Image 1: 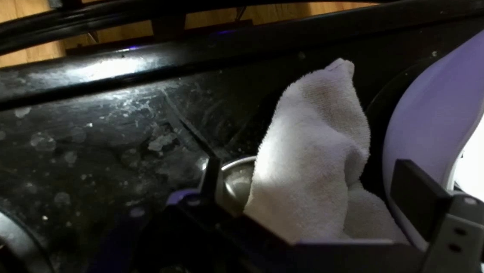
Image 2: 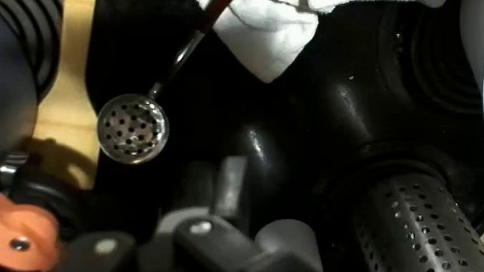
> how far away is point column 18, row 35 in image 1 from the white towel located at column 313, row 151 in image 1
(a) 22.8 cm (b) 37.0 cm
a
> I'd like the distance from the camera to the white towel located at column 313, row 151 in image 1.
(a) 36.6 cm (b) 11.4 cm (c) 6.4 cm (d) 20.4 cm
d
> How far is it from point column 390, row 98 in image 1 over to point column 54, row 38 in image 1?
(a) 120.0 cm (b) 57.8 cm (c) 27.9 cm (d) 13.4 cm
c
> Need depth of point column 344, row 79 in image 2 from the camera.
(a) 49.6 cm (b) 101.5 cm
a
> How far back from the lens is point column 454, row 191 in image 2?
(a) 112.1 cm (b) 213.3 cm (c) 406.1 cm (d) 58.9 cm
d
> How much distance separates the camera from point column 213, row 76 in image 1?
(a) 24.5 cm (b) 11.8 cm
a
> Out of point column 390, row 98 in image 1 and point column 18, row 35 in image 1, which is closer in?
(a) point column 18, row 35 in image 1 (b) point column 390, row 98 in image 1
a
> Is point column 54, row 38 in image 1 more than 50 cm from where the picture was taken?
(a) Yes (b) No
b
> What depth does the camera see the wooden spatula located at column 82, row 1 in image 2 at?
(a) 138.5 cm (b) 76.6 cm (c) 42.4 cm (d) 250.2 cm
c
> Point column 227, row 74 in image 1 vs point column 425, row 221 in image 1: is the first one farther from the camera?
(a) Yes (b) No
a
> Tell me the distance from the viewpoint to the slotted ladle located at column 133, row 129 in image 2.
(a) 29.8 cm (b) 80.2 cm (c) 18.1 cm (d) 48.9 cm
d
